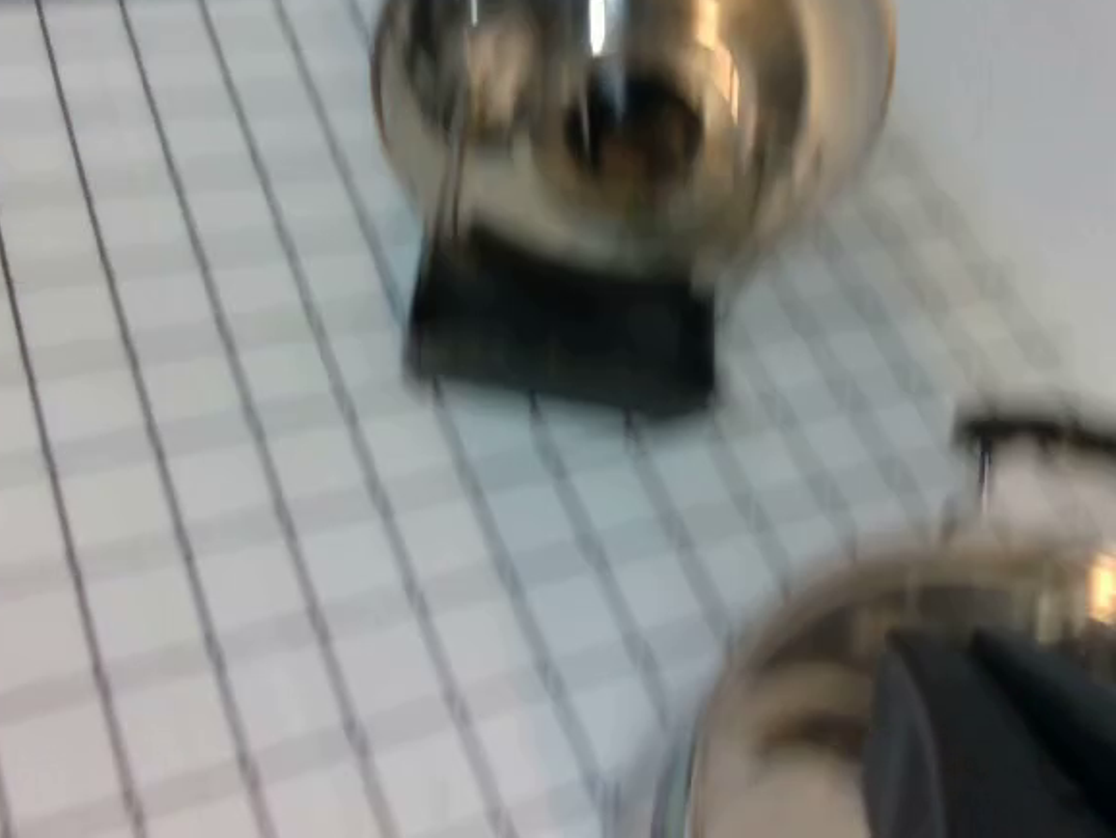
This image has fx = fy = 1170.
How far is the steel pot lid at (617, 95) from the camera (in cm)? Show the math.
Actual span ≈ 21.0 cm
Opposite edges: (375, 95), (887, 95)
Apparent span = 887 − 375 = 512 px
Depth = focal length × actual span / apparent span = 1170 × 21.0 / 512 = 48.0 cm
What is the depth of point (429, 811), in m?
0.434
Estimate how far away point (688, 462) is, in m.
0.544
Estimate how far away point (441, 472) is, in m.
0.512
